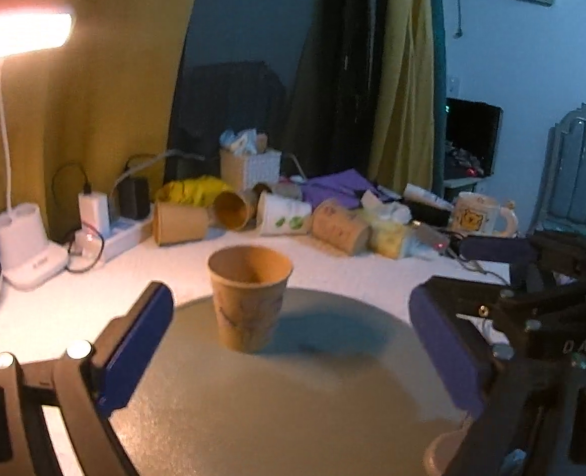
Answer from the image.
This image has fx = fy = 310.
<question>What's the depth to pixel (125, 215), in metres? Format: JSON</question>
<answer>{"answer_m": 0.448}</answer>
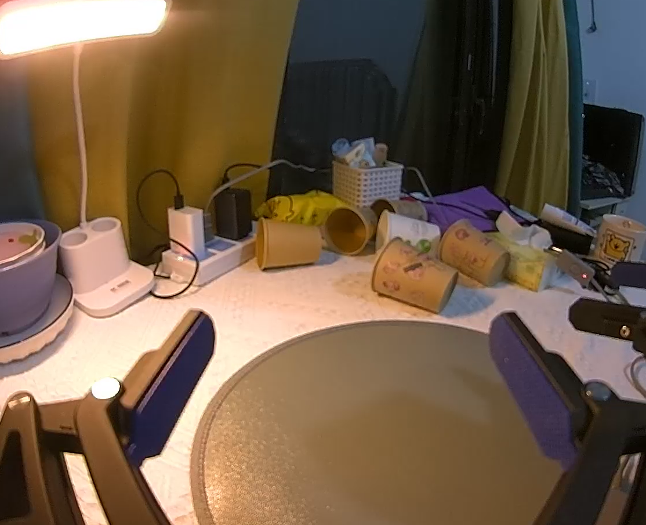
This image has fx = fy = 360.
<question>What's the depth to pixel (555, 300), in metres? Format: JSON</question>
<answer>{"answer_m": 0.390}</answer>
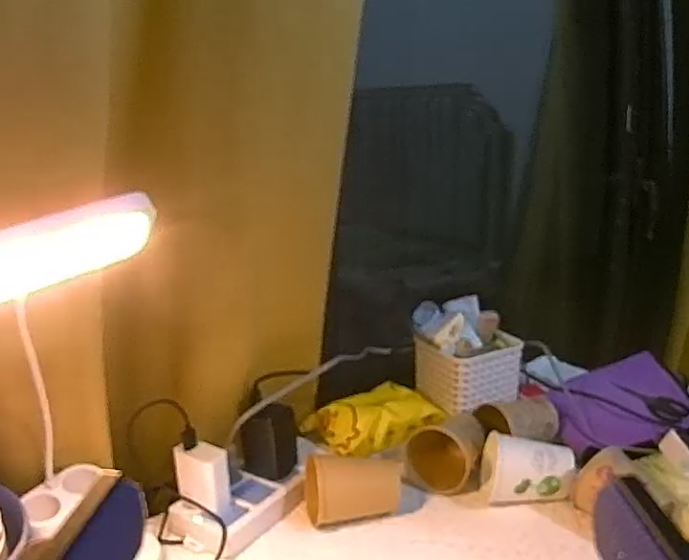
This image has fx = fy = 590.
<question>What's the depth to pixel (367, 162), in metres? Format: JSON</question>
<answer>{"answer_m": 1.060}</answer>
